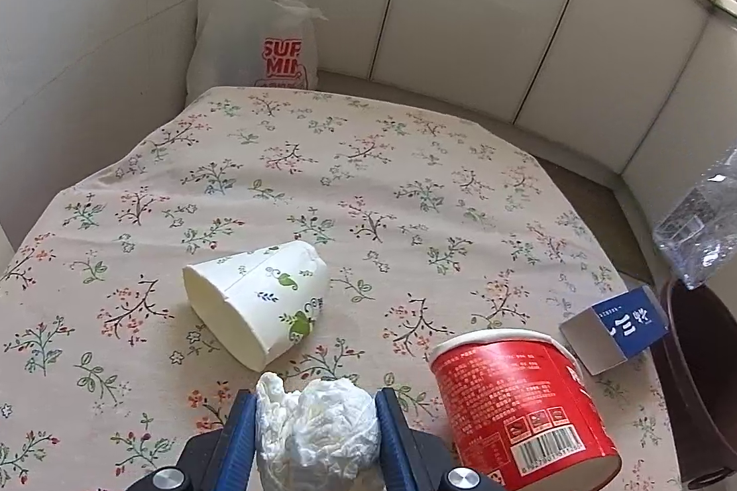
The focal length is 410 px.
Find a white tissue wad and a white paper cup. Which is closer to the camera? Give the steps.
White tissue wad: pixel (318, 436), depth: about 10.2 cm
White paper cup: pixel (259, 301), depth: about 24.0 cm
Comparison: 10.2 < 24.0
Closer: white tissue wad
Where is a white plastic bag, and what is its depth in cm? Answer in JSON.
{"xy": [256, 23], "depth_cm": 66.3}
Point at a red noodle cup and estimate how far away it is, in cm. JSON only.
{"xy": [524, 421], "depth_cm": 17.3}
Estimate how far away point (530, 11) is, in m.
0.677
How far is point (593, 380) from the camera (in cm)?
29.2
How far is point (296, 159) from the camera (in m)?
0.393
